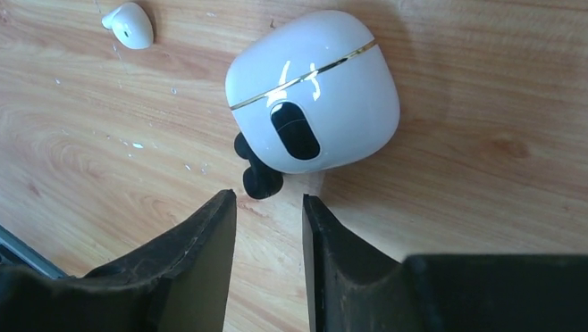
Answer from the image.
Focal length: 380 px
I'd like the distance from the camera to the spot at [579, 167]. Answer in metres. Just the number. 0.098
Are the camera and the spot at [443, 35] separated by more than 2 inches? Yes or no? yes
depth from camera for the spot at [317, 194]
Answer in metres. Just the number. 0.151
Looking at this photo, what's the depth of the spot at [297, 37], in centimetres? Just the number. 9.8
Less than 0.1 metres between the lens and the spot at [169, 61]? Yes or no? no
